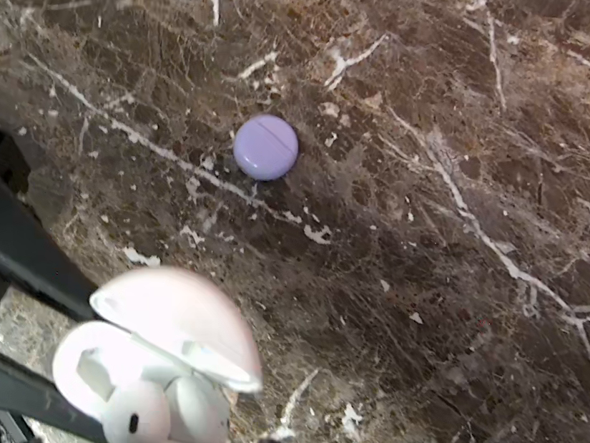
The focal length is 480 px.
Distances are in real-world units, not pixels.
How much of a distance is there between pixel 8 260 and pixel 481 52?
1.419ft

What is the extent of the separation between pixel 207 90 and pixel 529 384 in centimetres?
30.2

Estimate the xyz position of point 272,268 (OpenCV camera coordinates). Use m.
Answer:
(-0.021, 0.033, 0.381)

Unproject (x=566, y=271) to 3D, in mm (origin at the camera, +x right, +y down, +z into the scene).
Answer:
(181, 31, 422)

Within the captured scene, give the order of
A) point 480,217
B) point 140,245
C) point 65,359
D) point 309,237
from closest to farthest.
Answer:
1. point 65,359
2. point 140,245
3. point 309,237
4. point 480,217

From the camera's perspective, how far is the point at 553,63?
1.536ft

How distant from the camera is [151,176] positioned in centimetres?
38.1

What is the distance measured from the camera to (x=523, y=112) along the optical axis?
0.451m

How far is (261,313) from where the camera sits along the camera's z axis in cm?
37.1

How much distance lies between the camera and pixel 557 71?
1.531 feet

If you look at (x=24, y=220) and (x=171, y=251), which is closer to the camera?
(x=24, y=220)

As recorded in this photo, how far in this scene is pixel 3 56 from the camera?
38.2 centimetres

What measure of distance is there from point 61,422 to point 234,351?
0.050m

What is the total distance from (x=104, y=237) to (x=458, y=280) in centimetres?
26.3

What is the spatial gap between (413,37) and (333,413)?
0.294 metres

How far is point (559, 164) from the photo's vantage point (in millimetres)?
444

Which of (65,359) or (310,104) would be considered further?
(310,104)

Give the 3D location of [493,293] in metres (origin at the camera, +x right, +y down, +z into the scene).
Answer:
(0.131, 0.046, 0.407)

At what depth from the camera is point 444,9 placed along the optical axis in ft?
1.533

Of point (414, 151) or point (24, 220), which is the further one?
point (414, 151)

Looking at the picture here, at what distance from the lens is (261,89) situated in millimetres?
418

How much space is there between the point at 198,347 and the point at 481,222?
13.38 inches

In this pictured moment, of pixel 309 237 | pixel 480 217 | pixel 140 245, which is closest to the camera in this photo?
pixel 140 245
